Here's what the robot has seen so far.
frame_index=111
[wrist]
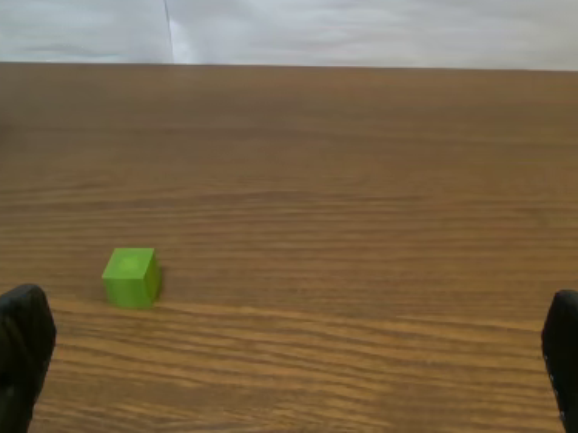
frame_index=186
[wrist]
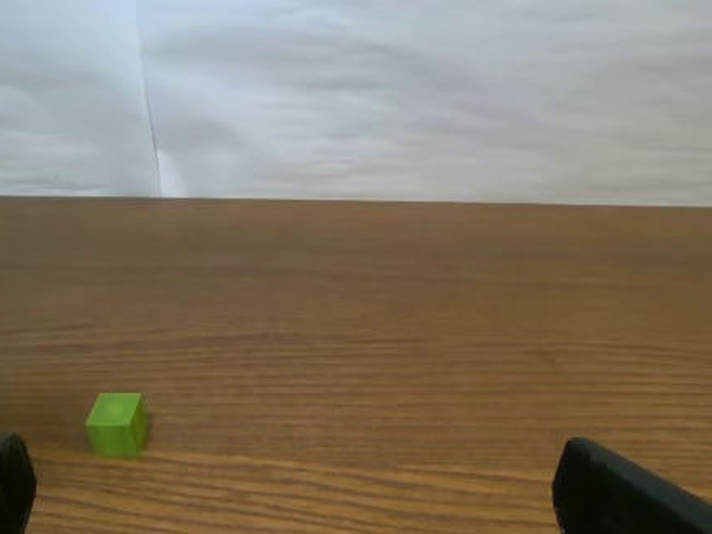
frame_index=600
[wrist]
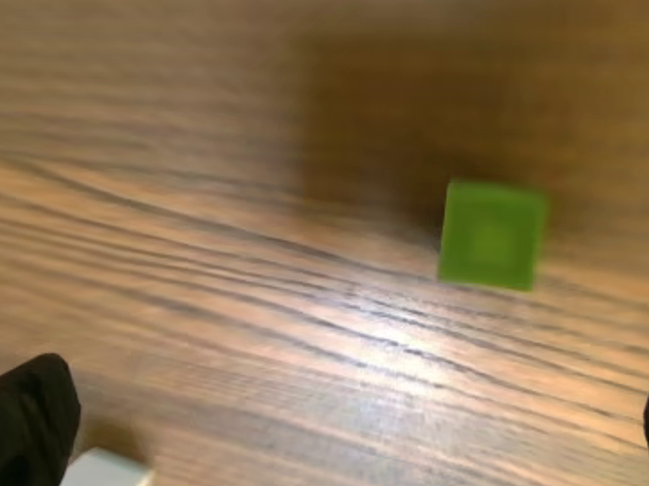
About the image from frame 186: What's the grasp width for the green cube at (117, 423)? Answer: 3.6 centimeters.
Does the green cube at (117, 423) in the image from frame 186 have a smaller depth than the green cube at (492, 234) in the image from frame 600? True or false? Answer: False.
